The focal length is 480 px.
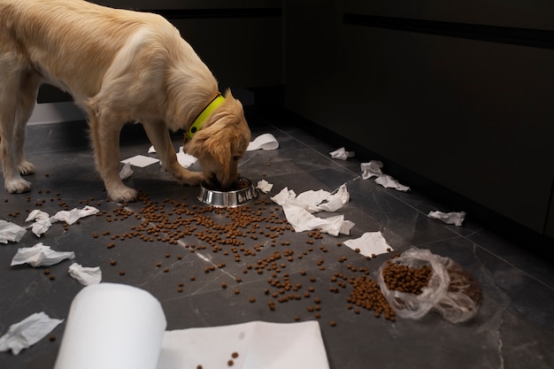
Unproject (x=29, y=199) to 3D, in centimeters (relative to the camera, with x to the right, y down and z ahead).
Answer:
(-159, 10, 312)

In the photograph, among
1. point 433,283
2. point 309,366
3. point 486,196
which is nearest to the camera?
point 309,366

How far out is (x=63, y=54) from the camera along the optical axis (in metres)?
2.97

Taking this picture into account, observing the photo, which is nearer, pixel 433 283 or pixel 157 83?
pixel 433 283

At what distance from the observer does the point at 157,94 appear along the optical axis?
114 inches

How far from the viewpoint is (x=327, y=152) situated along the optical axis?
408 cm

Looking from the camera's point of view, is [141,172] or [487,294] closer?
[487,294]

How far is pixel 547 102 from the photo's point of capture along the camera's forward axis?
7.40ft

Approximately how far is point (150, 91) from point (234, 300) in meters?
1.41

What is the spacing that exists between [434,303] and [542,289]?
0.58 meters

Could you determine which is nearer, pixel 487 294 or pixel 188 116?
pixel 487 294

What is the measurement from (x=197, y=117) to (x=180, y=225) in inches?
25.6

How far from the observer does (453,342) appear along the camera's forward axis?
188cm

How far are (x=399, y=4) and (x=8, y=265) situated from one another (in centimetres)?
271

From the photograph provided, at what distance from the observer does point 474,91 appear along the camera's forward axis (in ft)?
8.70

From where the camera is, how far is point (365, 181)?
3461 millimetres

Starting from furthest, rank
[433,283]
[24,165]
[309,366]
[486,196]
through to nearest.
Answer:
[24,165], [486,196], [433,283], [309,366]

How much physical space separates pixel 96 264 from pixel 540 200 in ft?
7.23

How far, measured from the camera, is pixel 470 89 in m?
2.68

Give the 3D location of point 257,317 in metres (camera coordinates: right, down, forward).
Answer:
(-0.08, 0.55, 2.03)

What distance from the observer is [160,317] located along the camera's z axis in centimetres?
163

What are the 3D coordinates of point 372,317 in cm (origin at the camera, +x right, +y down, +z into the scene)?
(40, 56, 204)

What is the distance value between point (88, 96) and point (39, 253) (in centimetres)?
115
